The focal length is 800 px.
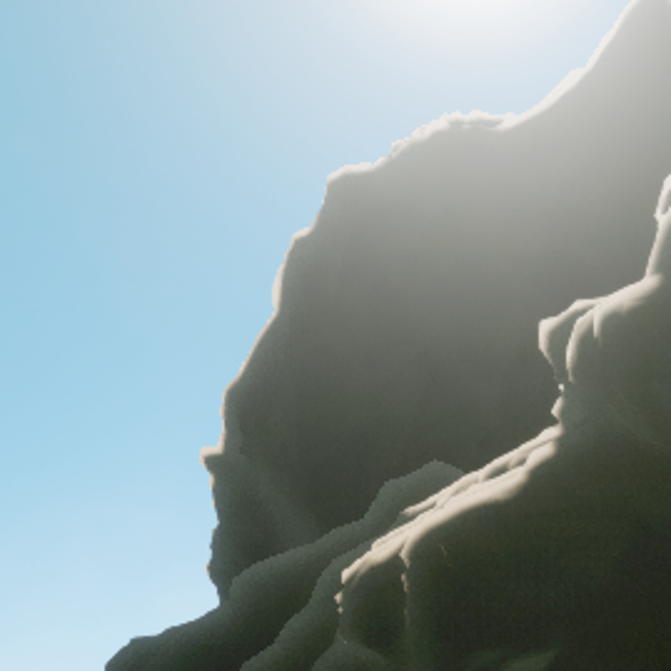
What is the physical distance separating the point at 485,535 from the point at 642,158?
3394 centimetres

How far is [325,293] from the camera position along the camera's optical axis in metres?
43.5

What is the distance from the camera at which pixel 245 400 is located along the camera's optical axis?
4618 centimetres

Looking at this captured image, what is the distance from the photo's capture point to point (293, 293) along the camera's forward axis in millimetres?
45383

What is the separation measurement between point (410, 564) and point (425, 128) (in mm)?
41370

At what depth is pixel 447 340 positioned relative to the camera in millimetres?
39402

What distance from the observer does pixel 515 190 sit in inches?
1604

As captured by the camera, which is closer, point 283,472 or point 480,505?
point 480,505

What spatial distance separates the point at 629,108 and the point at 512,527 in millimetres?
34733

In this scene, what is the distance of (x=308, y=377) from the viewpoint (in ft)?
134

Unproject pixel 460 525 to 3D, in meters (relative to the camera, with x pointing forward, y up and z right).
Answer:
(10.11, -2.28, 1.37)

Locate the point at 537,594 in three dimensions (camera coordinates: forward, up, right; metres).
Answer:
(10.02, -3.02, 2.20)

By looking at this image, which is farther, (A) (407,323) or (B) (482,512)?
(A) (407,323)

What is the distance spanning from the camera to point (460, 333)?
39.3m

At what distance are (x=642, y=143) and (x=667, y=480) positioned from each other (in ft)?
110

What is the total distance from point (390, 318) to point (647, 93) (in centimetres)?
1520

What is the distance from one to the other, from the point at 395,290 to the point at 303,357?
18.8ft

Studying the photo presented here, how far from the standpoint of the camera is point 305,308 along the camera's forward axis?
43884mm

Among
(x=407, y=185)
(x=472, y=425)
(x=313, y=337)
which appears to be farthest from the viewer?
(x=407, y=185)

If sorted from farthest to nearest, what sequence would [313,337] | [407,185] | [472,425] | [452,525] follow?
[407,185] > [313,337] > [472,425] > [452,525]

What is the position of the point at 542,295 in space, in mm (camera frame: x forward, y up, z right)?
(39122, 1759, 8759)

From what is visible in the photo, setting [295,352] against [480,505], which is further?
[295,352]

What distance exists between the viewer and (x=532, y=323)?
3941 centimetres
